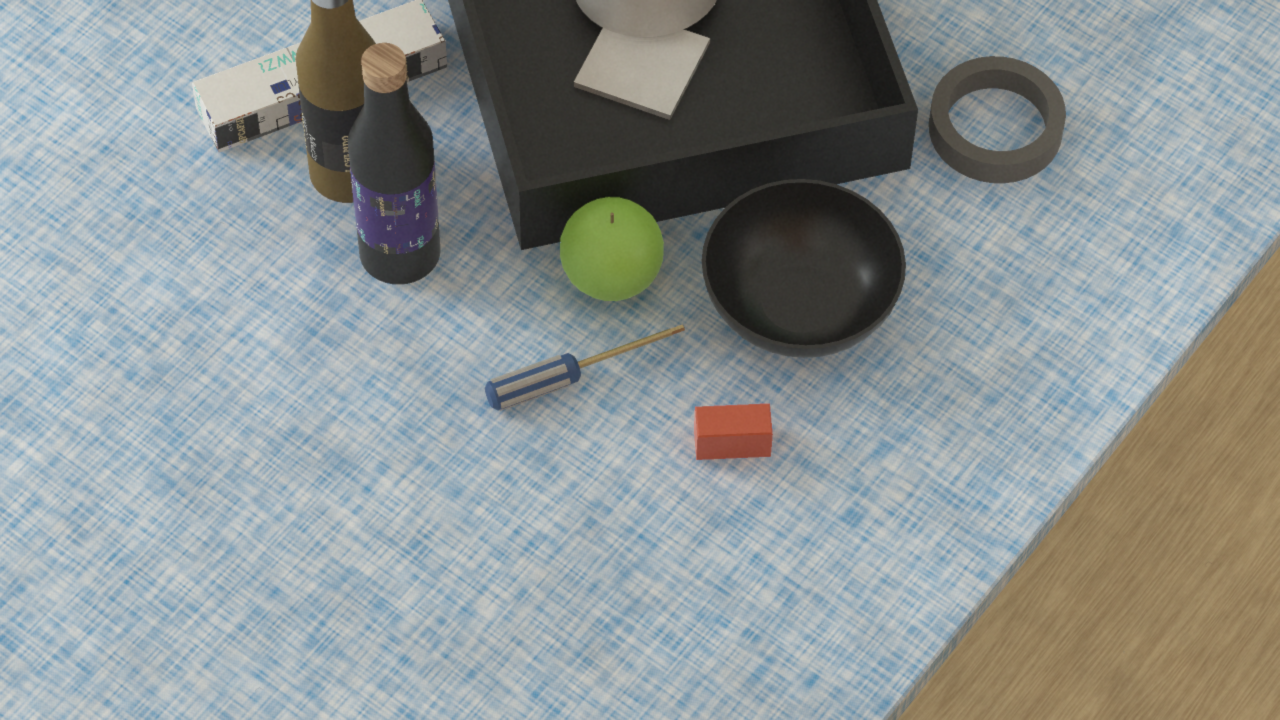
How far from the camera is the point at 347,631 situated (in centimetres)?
236.2

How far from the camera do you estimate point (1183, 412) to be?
3.217 meters

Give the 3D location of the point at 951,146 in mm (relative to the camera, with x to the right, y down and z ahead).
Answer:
(232, -159, 2558)

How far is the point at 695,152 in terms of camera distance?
8.167 ft

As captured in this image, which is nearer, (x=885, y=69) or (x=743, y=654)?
(x=743, y=654)

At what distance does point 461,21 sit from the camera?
102.26 inches

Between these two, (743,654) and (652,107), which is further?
(652,107)

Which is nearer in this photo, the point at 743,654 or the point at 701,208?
the point at 743,654

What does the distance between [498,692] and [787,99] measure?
0.542 metres

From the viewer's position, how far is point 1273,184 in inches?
101.25

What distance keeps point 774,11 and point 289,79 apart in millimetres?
379

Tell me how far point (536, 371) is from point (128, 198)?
13.70 inches

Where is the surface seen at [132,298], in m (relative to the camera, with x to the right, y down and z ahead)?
(-0.370, -0.045, 2.506)

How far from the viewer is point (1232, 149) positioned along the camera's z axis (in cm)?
258.9

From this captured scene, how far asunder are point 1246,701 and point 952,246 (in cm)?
71.7

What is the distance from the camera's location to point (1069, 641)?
3087mm

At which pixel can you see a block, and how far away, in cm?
(733, 431), 241.3 cm

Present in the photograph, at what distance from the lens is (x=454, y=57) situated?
8.618 feet
